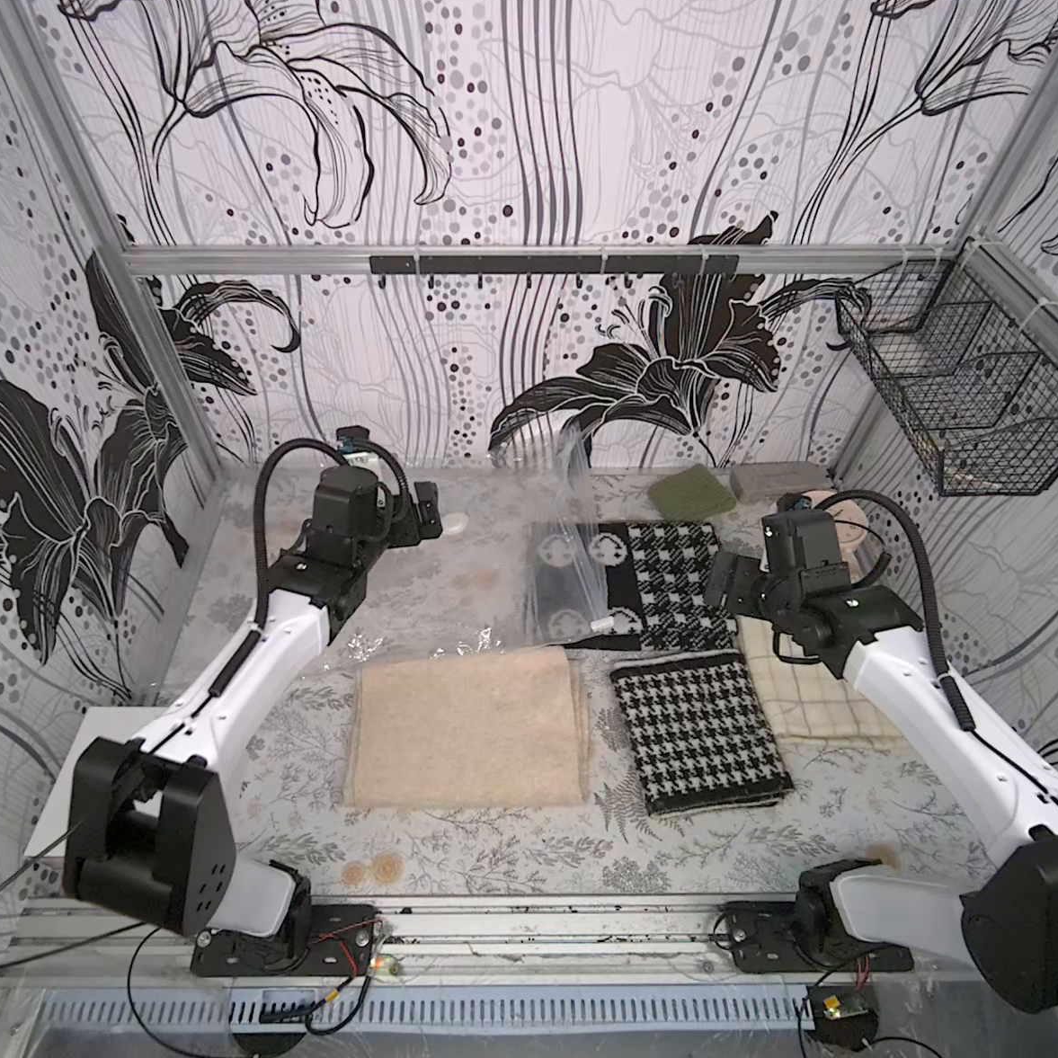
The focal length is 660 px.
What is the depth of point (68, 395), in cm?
84.8
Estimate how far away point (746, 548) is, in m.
1.123
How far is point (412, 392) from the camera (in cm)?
114.2
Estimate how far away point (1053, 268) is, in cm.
80.5
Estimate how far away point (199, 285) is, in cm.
98.3
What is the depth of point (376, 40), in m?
0.753
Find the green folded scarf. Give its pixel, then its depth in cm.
(691, 493), 115.3 cm
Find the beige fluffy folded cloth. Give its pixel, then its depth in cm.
(457, 729), 88.7 cm
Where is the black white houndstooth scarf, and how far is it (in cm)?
(701, 736), 86.8 cm
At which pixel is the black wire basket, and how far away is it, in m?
(984, 380), 0.903 m
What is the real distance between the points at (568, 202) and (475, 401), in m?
0.363
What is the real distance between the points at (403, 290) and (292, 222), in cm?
17.7
